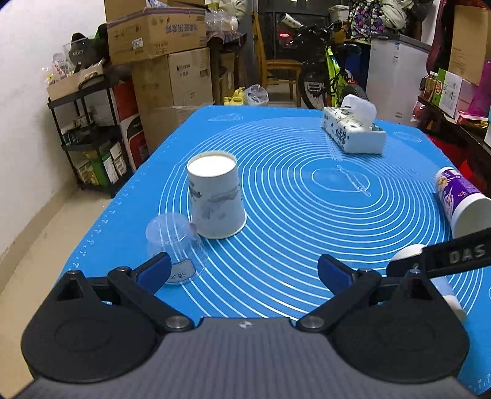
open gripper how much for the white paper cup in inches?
2.1 inches, roughly.
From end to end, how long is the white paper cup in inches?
I'd guess 3.8 inches.
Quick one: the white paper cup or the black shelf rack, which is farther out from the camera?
The black shelf rack, it's more distant.
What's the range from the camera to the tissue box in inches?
It's about 14.5 inches away.
